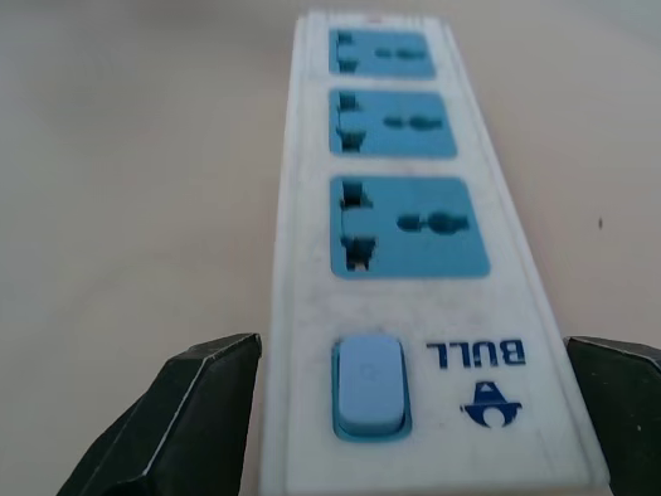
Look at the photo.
Okay, and how long is the blue switch, in mm?
18 millimeters
I want to know how far the blue switch is from the camera. Give it in mm.
80 millimeters
How wide is the blue switch, so I know how far to open the claw, in mm?
12 millimeters
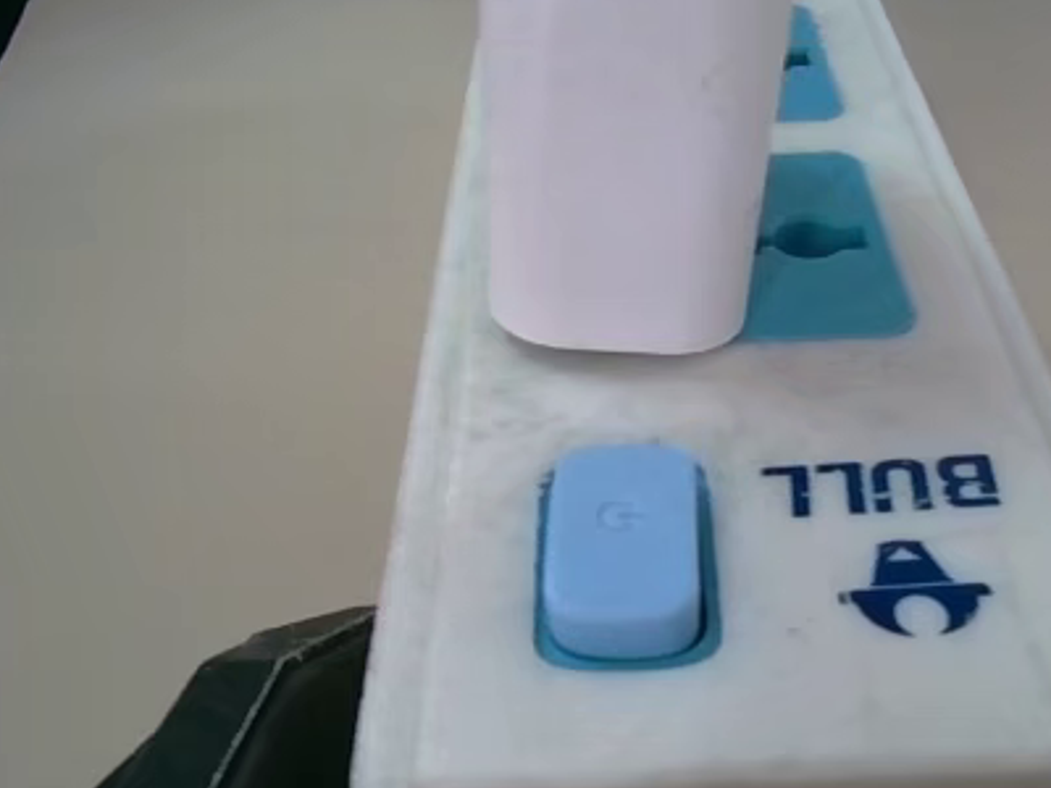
I want to know how far the white charger seen at (918, 728) is from the camera. Give it in mm.
65 millimeters
How wide is the pale blue switch, so I know how far to open the claw, in mm?
11 millimeters
